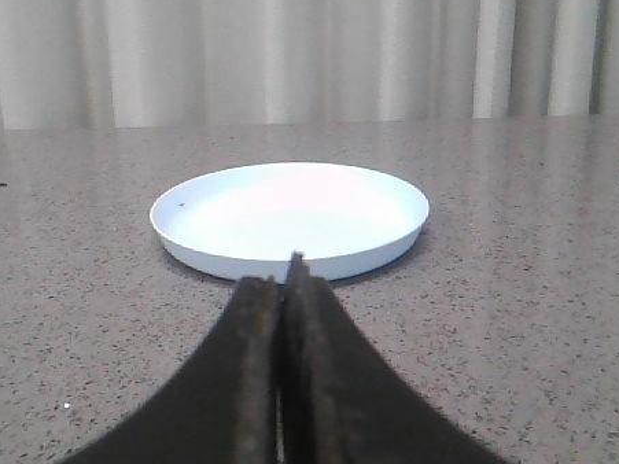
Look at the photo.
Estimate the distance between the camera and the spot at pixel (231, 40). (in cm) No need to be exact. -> ~74 cm
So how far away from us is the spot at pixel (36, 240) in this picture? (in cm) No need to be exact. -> ~45 cm
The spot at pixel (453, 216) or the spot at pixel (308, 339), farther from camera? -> the spot at pixel (453, 216)
